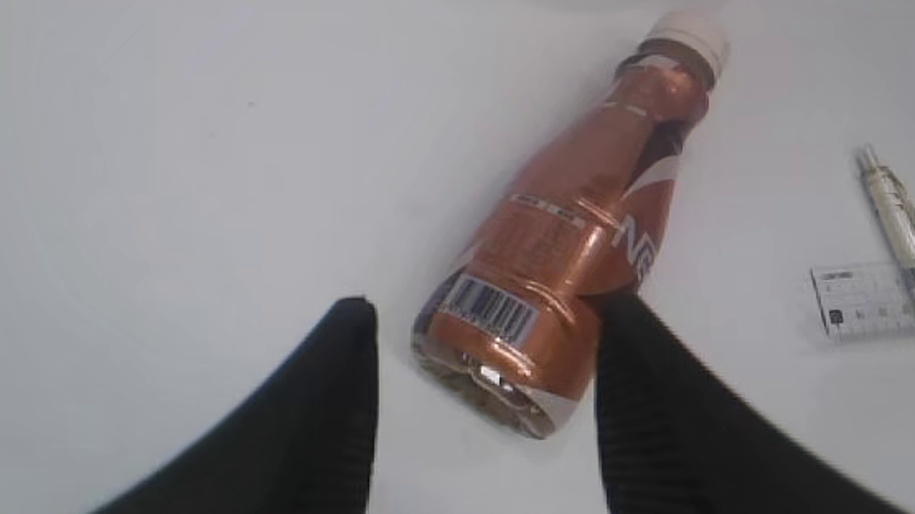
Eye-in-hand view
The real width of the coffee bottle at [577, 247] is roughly 2.1 inches.
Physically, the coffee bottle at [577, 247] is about 6.3 inches in length.
